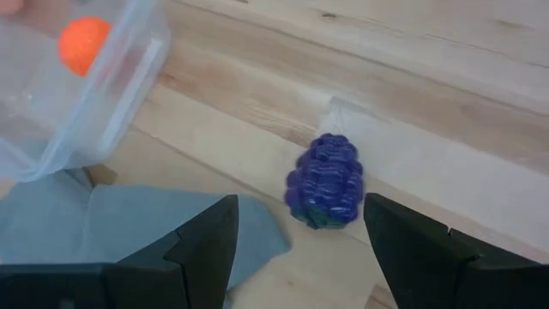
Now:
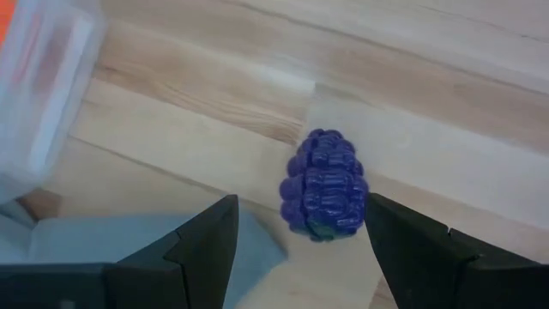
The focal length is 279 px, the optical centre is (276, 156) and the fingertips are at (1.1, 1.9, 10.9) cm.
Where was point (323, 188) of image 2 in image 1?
[320, 176]
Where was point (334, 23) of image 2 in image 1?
[351, 47]
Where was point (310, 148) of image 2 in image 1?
[315, 146]
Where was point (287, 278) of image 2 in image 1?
[289, 268]
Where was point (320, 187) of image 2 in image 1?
[318, 176]
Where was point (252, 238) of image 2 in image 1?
[259, 226]
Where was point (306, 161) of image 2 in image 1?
[309, 155]
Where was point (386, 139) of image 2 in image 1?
[390, 149]
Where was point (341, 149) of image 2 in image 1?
[343, 149]
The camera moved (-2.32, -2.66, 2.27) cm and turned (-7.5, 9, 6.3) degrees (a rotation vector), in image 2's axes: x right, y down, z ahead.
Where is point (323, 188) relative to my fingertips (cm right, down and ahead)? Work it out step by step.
In image 1: (320, 176)
Lens distortion: small
With the camera's turn undone = (320, 176) rotated by (7.5, -9, -6.3) degrees = (276, 137)
Parallax in y = 137 - 188 = -51 px
Pixels from centre = 137 - 156 = -19 px
Depth = (focal length * move down - pixels from centre * move ahead) / parallax = (279 * (-2.66) - (-19) * 2.27) / (-51) = (-742.14 - (-43.13)) / (-51) = -699.01 / (-51) = 13.7 cm
Right of the camera = (x - centre x) * depth / focal length = (323 - 276) * 13.7 / 279 = 2.3 cm
Down from the camera = (y - centre y) * depth / focal length = (188 - 156) * 13.7 / 279 = 1.6 cm
Offset = (right, down, depth) - fingertips = (2.3, 1.6, 13.7) - (1.1, 1.9, 10.9) = (1.2, -0.3, 2.8) cm
Is that point where the fingertips would close? no
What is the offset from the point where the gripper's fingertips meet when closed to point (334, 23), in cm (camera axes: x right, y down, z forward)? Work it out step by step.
In image 1: (351, 47)
Lens distortion: small
With the camera's turn undone = (351, 47) rotated by (7.5, -9, -6.3) degrees = (294, 0)
Parallax in x = 294 - 334 = -40 px
Pixels from centre = 294 - 276 = 18 px
Depth = (focal length * move right - pixels from centre * move ahead) / parallax = (279 * (-2.32) - 18 * 2.27) / (-40) = (-647.28 - 40.86) / (-40) = -688.14 / (-40) = 17.2 cm
Right of the camera = (x - centre x) * depth / focal length = (334 - 276) * 17.2 / 279 = 3.6 cm
Down from the camera = (y - centre y) * depth / focal length = (23 - 156) * 17.2 / 279 = -8.2 cm
Offset = (right, down, depth) - fingertips = (3.6, -8.2, 17.2) - (1.1, 1.9, 10.9) = (2.5, -10.1, 6.3) cm
Is that point where the fingertips would close? no
